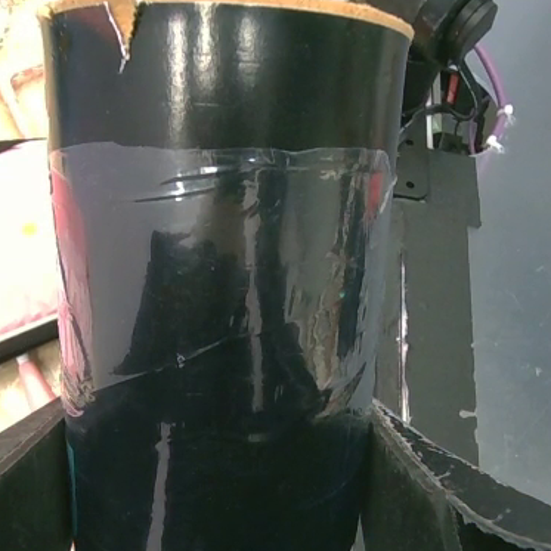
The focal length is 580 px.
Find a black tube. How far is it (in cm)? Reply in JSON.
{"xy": [219, 316], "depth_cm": 8.8}
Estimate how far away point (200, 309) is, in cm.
8.8
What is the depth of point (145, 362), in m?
0.092
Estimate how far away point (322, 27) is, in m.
0.079
